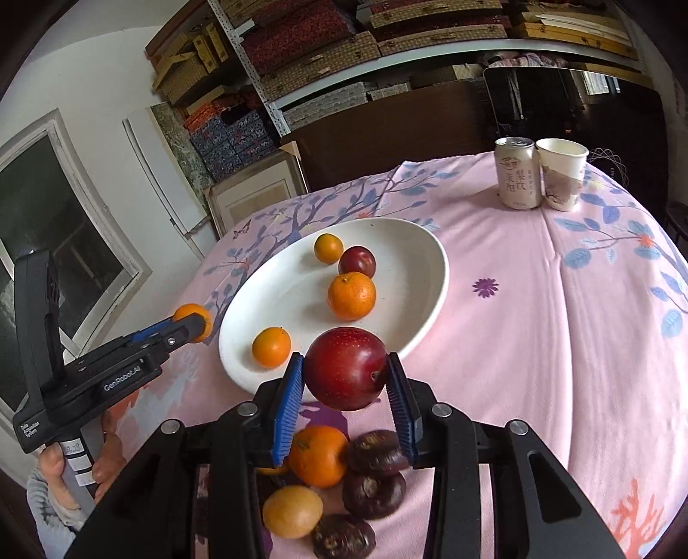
From where the picture was taken, the dark red plum at pixel (x=345, y=368) is about eleven centimetres away.
From where the picture was taken, the small orange at pixel (x=329, y=248) is about thirty-three centimetres away.
From where the picture was taken, the drink can at pixel (x=517, y=173) is about twenty-five centimetres away.
From where the picture was taken, the bigger orange at pixel (x=351, y=296) is about twenty-three centimetres away.
From where the picture was taken, the surface at (x=186, y=258) is about one hundred twenty-nine centimetres away.
From where the picture was taken, the surface at (x=404, y=120) is about eighty-eight centimetres away.
The camera sees the surface at (x=254, y=462) at a depth of six centimetres.
Between the surface at (x=161, y=254) and the surface at (x=379, y=305), the more distant from the lens is the surface at (x=161, y=254).
